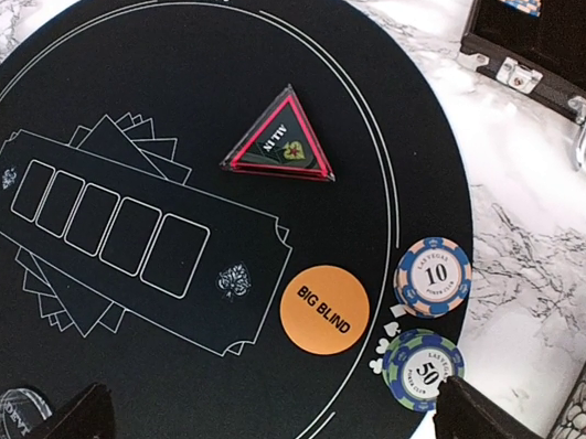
[request] What's the distance to the surface at column 533, row 148 from the camera position?
A) 9 in B) 60 in C) 31 in D) 16 in
[reply] A
[request] Camera distance of the surface at column 113, row 213?
A) 9 in B) 16 in C) 3 in D) 5 in
[reply] A
[request] depth from camera for the surface at column 42, row 124
A) 10 in B) 6 in
[reply] A
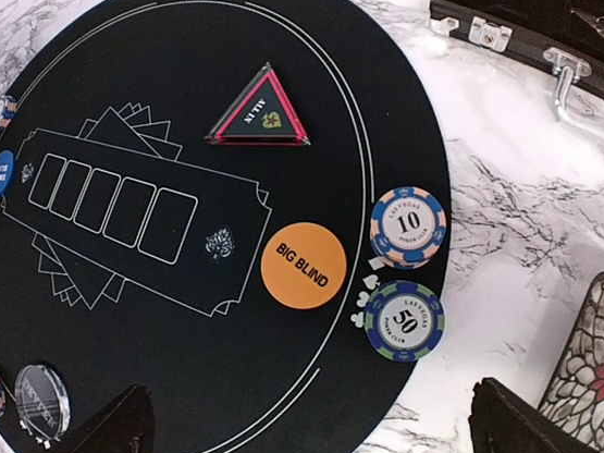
[request] What's the distance to the surface at column 364, row 253 from the camera position?
A) 31 in B) 16 in C) 8 in D) 4 in
[reply] C
[request] Camera distance of the surface at column 48, row 359?
A) 9 in B) 5 in
[reply] A
[request] depth from camera for the surface at column 331, row 167
A) 9 in B) 37 in C) 23 in D) 14 in
[reply] A
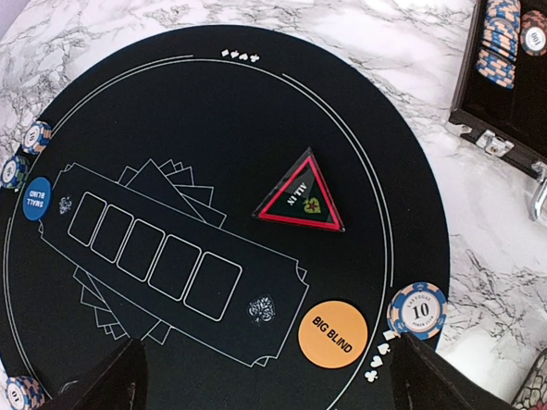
[request] What's the distance to the surface at column 254, row 380 from the camera position?
A) 8 in B) 15 in
[reply] A
[request] Camera distance of the surface at column 378, row 132?
A) 10 in B) 18 in C) 35 in D) 5 in
[reply] A
[request] depth from camera for the surface at column 239, row 68
A) 11 in B) 5 in
[reply] A
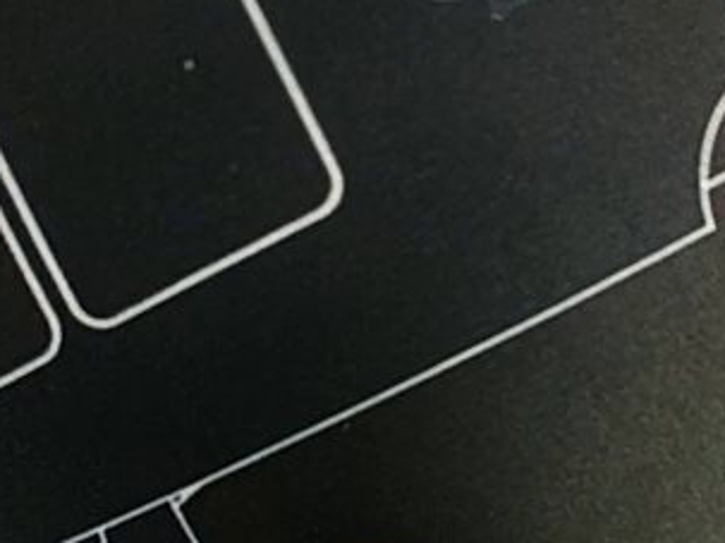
[request] What's the distance to the surface at column 312, row 491 from the camera position?
A) 13 in B) 2 in C) 7 in D) 4 in
[reply] D
[request] Camera distance of the surface at column 44, row 15? Round it.
[reply] 3 in.
[request] depth from camera for the surface at column 386, row 424
A) 4 in B) 2 in C) 11 in D) 6 in
[reply] A
